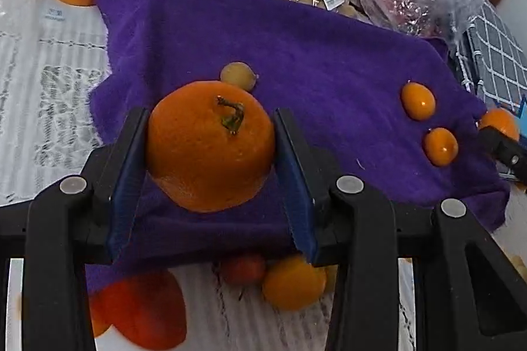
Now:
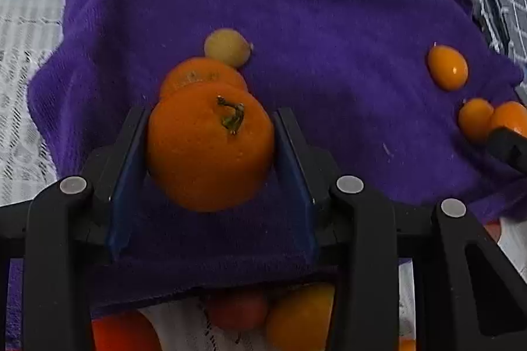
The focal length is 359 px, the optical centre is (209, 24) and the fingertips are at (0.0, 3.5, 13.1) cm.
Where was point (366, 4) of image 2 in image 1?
[351, 45]
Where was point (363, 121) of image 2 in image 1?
[341, 140]
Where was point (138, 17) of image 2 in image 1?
[171, 48]
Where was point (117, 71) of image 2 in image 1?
[155, 88]
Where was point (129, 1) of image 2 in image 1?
[164, 34]
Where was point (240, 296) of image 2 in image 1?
[244, 257]
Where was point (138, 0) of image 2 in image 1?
[171, 34]
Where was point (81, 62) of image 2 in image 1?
[136, 81]
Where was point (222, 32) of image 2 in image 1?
[235, 64]
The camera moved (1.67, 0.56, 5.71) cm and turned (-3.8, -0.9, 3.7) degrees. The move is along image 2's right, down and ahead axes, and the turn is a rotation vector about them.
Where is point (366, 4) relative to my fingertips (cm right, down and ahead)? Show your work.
Same point in image 1: (351, 45)
Lens distortion: too large to triangulate
Depth: about 28.3 cm
Right of the camera: about 13.3 cm
Down from the camera: about -1.8 cm
Offset = (right, down, depth) - fingertips = (13.3, -1.8, 28.3) - (0.0, 3.5, 13.1) = (13.3, -5.3, 15.2) cm
Between the fingers? no
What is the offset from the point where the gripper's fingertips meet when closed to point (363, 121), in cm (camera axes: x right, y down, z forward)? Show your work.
Same point in image 1: (341, 140)
Lens distortion: too large to triangulate
Depth: about 20.2 cm
Right of the camera: about 9.5 cm
Down from the camera: about 6.0 cm
Offset = (right, down, depth) - fingertips = (9.5, 6.0, 20.2) - (0.0, 3.5, 13.1) = (9.5, 2.5, 7.1) cm
Between the fingers? no
